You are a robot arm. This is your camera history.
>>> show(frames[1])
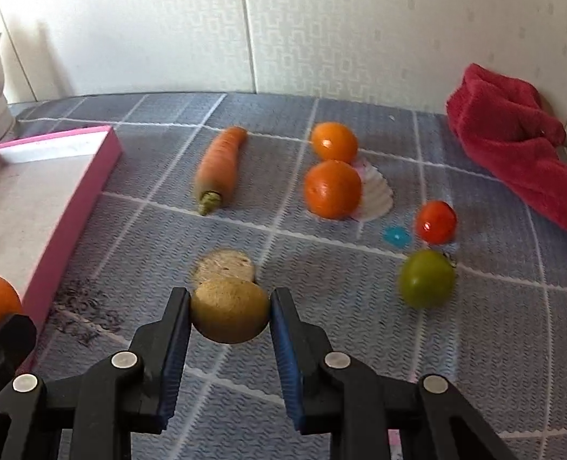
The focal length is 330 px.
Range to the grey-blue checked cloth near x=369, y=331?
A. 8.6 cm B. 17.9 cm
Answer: B
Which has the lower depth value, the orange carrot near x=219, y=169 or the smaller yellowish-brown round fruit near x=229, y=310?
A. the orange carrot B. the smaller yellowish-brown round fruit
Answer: B
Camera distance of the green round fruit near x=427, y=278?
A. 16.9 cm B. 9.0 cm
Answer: A
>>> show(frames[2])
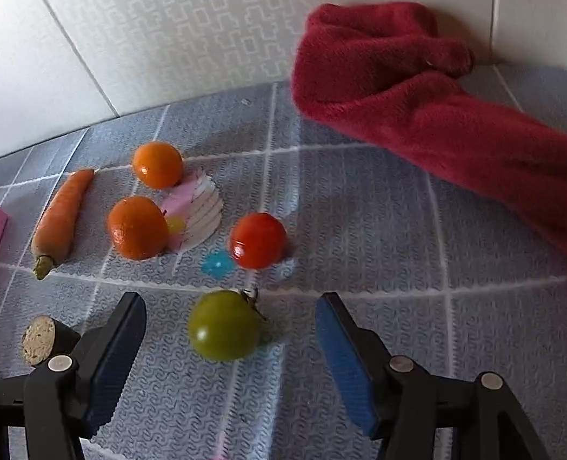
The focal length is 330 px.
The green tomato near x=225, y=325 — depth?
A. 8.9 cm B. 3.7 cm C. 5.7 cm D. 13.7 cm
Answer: D
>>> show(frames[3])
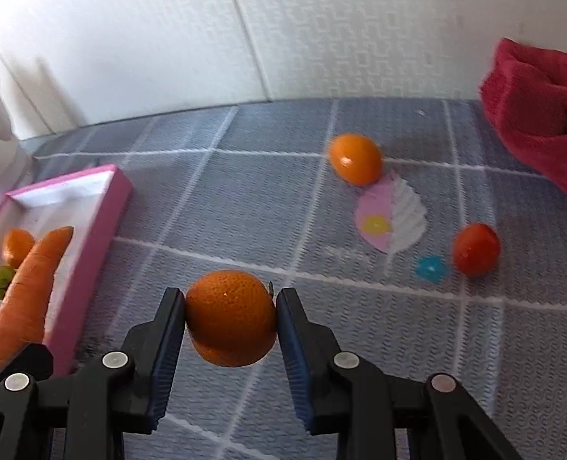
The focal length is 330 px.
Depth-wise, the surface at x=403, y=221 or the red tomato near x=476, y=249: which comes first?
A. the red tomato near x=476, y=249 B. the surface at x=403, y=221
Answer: A
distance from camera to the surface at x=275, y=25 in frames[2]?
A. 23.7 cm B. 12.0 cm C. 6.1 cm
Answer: A
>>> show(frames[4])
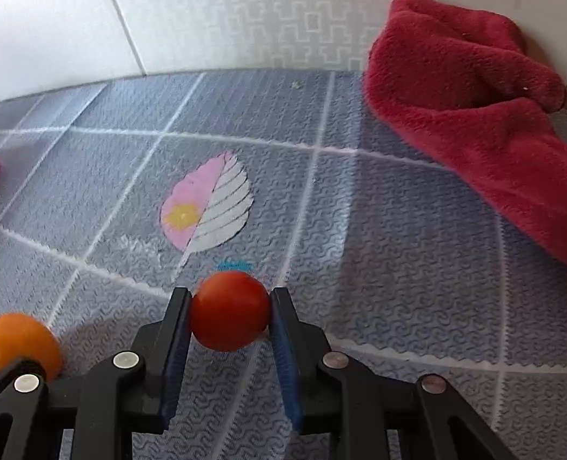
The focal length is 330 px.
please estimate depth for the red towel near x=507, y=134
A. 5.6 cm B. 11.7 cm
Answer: B
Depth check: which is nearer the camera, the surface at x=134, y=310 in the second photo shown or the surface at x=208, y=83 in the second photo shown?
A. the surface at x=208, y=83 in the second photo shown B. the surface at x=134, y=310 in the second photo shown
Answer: B
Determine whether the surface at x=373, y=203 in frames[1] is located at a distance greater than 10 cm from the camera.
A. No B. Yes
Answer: B
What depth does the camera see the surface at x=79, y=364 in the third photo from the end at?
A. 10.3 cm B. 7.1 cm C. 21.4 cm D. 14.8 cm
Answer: B
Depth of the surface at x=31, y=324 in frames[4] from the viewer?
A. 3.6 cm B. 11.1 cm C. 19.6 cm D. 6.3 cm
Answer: B
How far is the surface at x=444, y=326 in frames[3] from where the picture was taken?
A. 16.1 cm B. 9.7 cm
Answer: A
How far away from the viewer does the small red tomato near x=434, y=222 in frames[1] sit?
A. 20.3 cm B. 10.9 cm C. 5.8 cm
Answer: A
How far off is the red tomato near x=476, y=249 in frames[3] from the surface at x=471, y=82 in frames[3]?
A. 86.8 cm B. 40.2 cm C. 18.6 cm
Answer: C
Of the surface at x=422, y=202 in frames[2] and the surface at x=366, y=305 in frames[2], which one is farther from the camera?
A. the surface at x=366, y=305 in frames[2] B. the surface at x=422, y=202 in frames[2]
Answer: B
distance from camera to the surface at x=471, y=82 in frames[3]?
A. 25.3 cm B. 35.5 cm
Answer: A
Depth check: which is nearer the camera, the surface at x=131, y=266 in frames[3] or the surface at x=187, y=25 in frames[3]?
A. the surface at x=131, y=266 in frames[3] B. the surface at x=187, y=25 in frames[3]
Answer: A
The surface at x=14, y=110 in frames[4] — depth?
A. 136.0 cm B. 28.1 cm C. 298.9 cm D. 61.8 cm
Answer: B
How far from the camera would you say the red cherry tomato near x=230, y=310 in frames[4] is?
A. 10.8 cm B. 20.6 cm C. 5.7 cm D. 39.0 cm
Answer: A
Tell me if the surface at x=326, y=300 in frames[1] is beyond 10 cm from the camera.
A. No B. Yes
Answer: B
